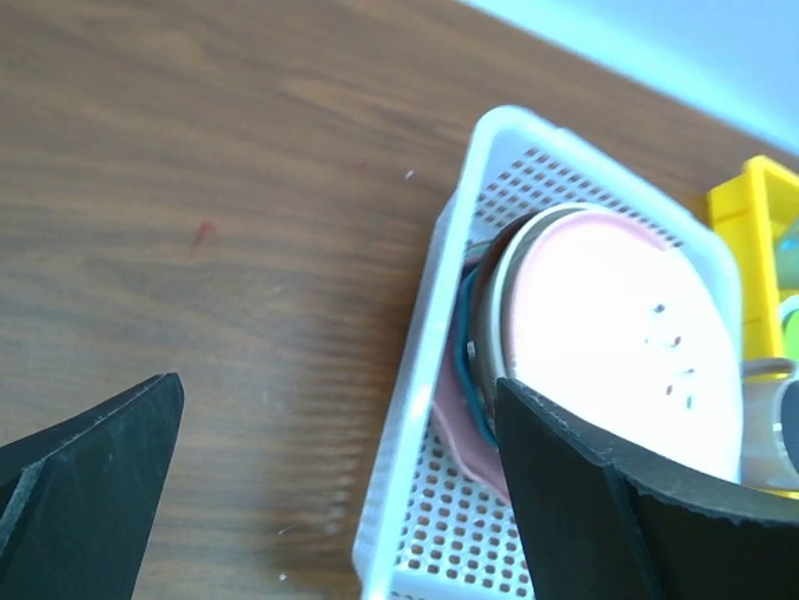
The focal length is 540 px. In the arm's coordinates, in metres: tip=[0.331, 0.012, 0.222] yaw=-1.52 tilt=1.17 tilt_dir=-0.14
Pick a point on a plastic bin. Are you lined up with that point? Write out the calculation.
Plastic bin: pixel (437, 550)
Where the gripper would land if lowered vertically: (209, 428)
Error right in the picture ~ 0.160 m
Error up in the picture ~ -0.079 m
Picture right, in the arm's axes = (cos(yaw), sin(yaw)) = (cos(-1.52), sin(-1.52)) = (0.051, -0.999)
Picture up, in the arm's axes = (-sin(yaw), cos(yaw)) = (0.999, 0.051)
Move = error right * picture right + error up * picture up = 0.160 * (0.051, -0.999) + (-0.079) * (0.999, 0.051) = (-0.071, -0.164) m
Goal = tip + move = (0.331, 0.012) + (-0.071, -0.164) = (0.260, -0.152) m
Distance to move = sqrt((-0.071)**2 + (-0.164)**2) = 0.179 m
Lined up (within 0.02 m)? 0.179 >= 0.02, so no
